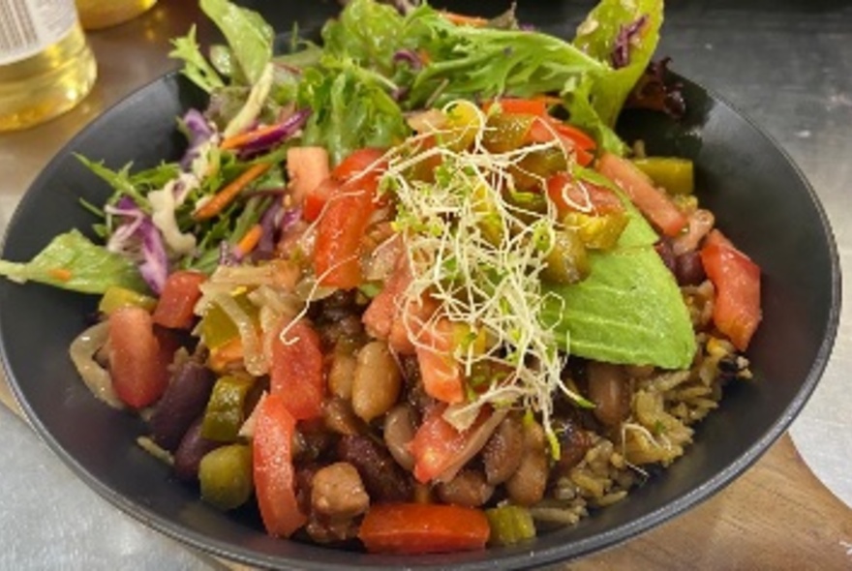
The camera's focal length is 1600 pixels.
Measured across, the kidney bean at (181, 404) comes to 0.010 m.
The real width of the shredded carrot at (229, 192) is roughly 0.004 m.
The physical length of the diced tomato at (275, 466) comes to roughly 0.030 m.
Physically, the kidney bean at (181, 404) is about 0.020 m in length.
